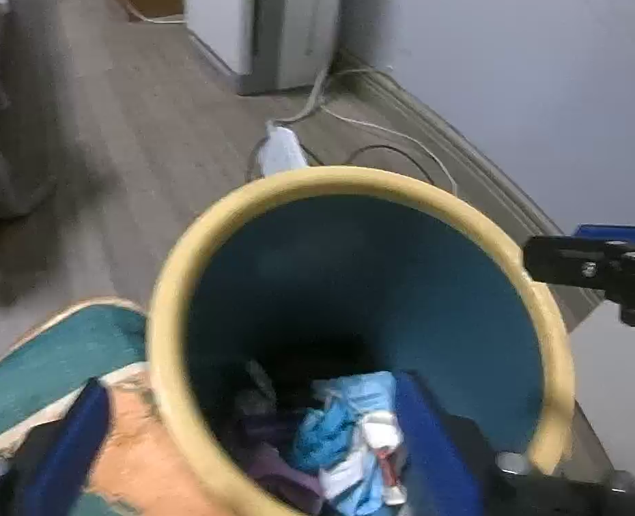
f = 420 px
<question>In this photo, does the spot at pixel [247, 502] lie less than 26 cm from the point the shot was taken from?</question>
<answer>yes</answer>
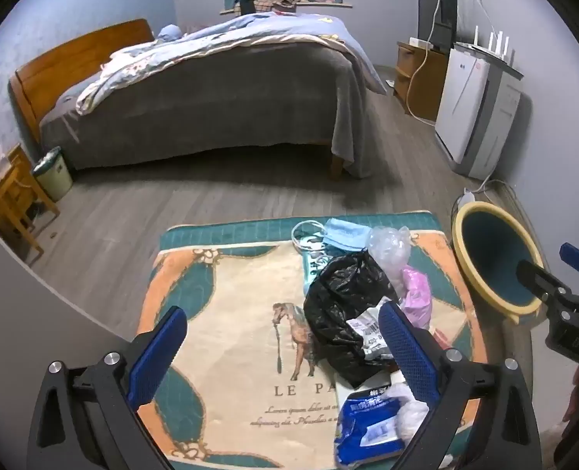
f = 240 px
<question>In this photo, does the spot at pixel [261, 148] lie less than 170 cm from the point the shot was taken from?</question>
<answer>yes</answer>
